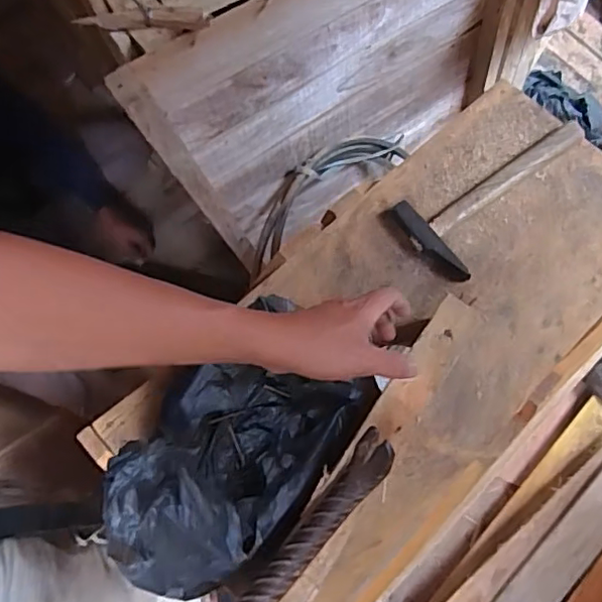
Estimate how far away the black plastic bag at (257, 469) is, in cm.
50.4
